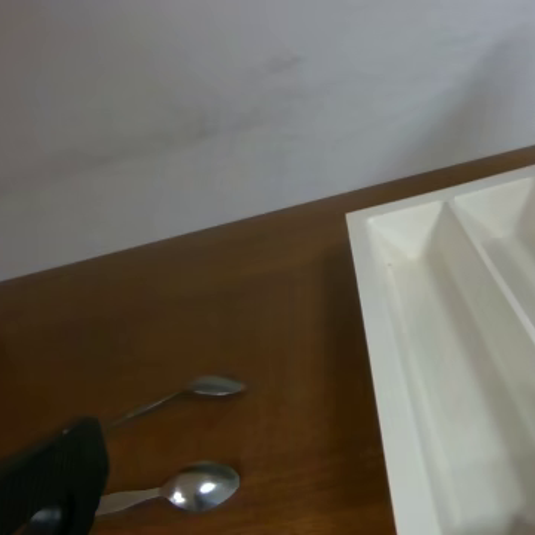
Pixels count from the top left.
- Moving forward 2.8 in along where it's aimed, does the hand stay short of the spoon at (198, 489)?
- Yes
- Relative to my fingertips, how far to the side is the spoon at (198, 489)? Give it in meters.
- Left: 0.082 m
